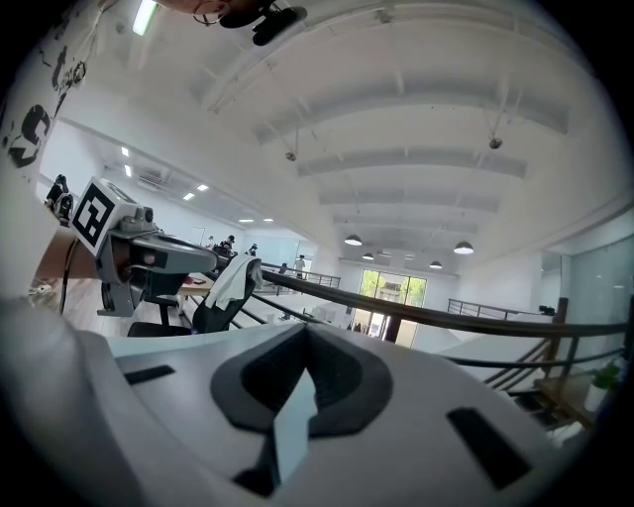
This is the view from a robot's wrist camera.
Depth comparison between the spot at (274,242) and the spot at (415,316): which is farther?
[1] the spot at (274,242)
[2] the spot at (415,316)
Answer: 1
camera to the spot at (397,272) distance pls
[1] 3.51 m
[2] 5.35 m
Answer: 2
From where the camera sits, does the spot at (196,136) lie nearer than the spot at (239,255)?
[1] Yes
[2] No
Answer: 2
Give the 3D distance separating the spot at (196,136) and the spot at (415,316).
[1] 6.19 m
[2] 3.73 m
Answer: 2
Camera distance of the spot at (359,205)?
[1] 2.03 m
[2] 1.34 m
[3] 3.07 m
[4] 4.65 m
Answer: 4
The spot at (359,205) is how far from the spot at (274,242)?
[1] 3.29 m
[2] 7.00 m
Answer: 1
what depth is the spot at (317,212) at
[1] 5.19 m
[2] 10.93 m
Answer: 1
